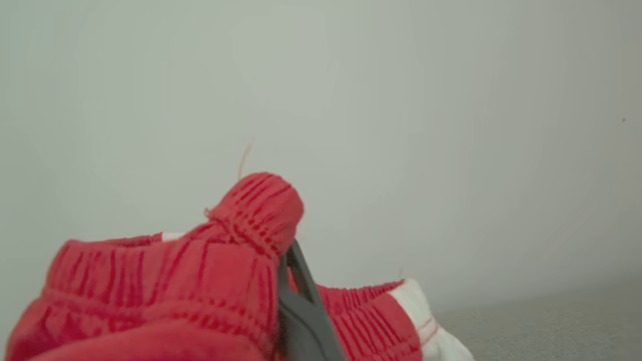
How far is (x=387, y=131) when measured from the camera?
0.606m

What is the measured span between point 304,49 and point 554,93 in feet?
1.246

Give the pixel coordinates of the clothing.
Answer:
(148, 345)

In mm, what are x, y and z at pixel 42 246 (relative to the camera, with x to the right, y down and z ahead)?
(-473, 110, 573)

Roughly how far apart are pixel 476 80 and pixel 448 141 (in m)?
0.095

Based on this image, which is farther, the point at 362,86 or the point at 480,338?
the point at 362,86

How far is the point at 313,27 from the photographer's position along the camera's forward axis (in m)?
0.572

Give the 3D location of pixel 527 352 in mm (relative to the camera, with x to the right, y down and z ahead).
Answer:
(221, 186, 415)

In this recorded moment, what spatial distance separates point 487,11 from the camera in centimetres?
59.3

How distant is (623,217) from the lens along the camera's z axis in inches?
26.00

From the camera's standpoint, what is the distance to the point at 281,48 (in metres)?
0.572

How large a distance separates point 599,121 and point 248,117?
53.5 cm

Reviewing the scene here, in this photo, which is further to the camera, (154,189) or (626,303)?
(154,189)

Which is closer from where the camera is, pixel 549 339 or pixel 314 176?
pixel 549 339

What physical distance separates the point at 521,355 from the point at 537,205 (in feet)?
0.993

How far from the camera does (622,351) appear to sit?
39.2 cm

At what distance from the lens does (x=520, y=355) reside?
1.358 feet

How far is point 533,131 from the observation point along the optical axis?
626 millimetres
